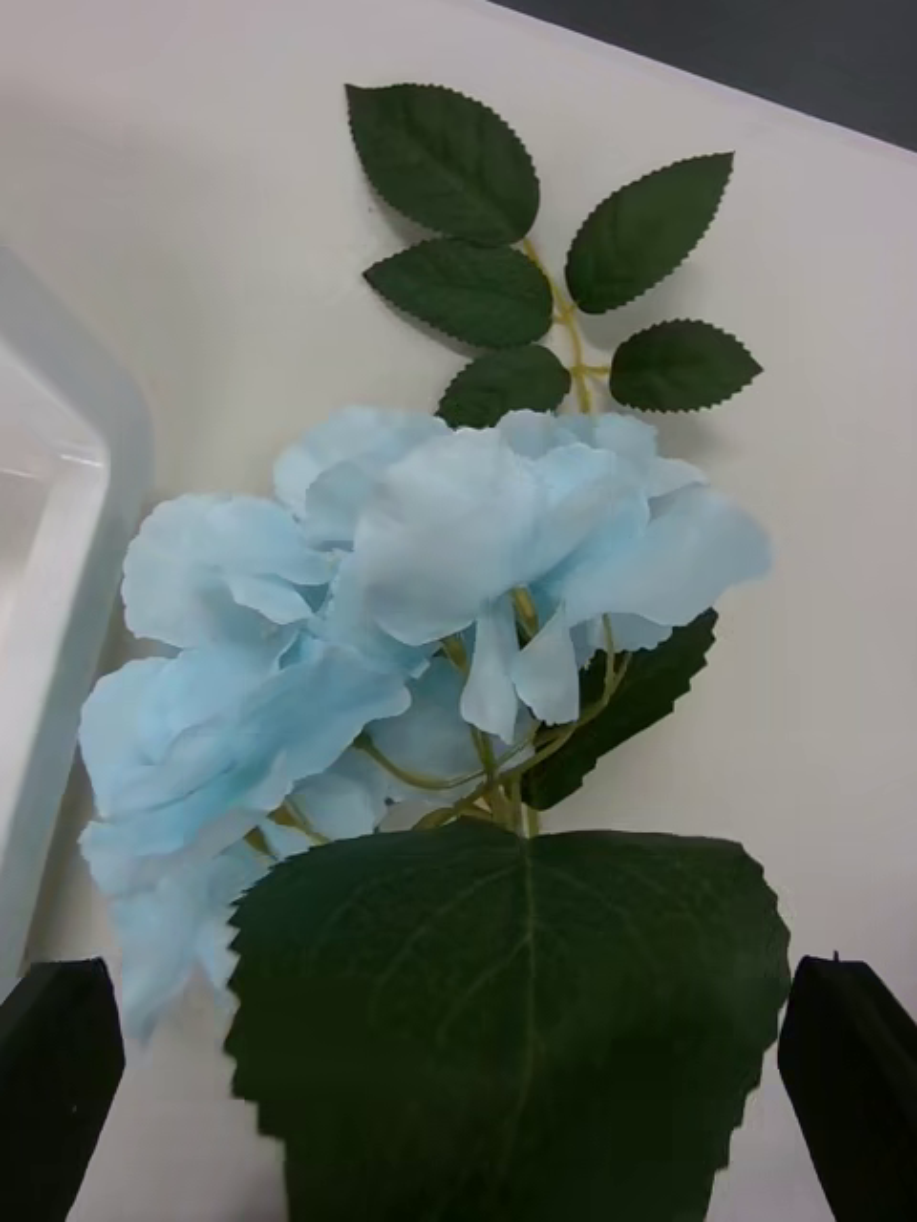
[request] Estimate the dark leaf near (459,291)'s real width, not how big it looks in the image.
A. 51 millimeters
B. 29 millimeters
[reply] B. 29 millimeters
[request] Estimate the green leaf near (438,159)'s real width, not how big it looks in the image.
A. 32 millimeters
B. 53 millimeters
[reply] B. 53 millimeters
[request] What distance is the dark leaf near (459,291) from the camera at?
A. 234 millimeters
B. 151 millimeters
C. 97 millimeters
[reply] A. 234 millimeters
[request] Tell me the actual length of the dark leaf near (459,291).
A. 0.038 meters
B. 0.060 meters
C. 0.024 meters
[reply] B. 0.060 meters
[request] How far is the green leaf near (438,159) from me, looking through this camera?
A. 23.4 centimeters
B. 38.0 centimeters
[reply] A. 23.4 centimeters
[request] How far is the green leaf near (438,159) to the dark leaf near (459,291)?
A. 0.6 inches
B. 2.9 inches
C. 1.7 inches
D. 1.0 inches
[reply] C. 1.7 inches
